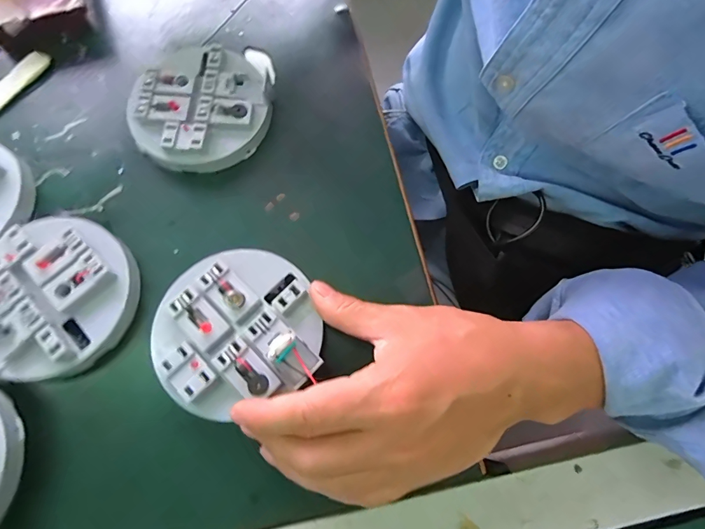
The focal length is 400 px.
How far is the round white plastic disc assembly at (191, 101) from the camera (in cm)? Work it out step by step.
Edges: (126, 108), (272, 108)
True span ≈ 11.1 cm
Span in the image = 272 - 126 = 146 px
Distance = focal length × true span / span in the image = 400 × 11.1 / 146 = 30.4 cm
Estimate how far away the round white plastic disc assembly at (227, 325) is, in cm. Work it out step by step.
Edges: (229, 250), (229, 422)
True span ≈ 10.4 cm
Span in the image = 422 - 250 = 172 px
Distance = focal length × true span / span in the image = 400 × 10.4 / 172 = 24.2 cm
